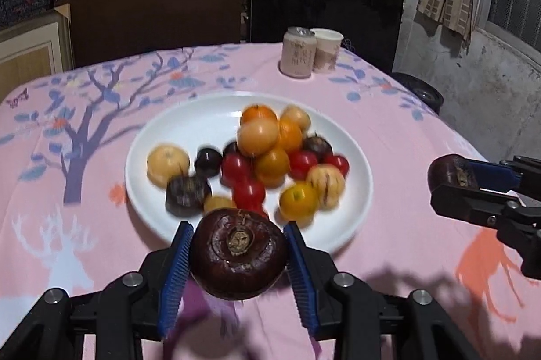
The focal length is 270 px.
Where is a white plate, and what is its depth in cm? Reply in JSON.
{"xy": [208, 119], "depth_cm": 35.1}
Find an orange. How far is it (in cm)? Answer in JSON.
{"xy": [288, 130], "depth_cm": 29.0}
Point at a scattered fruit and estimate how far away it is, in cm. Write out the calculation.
Position in the image: (166, 161)
Edges: (147, 175), (184, 152)
Size in the image = √((184 - 147)² + (175 - 152)²) = 44 px
Physical size ≈ 4.4 cm
Depth = focal length · physical size / size in the image = 270 · 4.4 / 44 = 27.0 cm
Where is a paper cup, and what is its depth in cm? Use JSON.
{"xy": [327, 38], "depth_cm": 47.0}
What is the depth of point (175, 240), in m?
0.11
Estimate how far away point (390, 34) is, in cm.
137.0
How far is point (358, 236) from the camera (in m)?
0.24
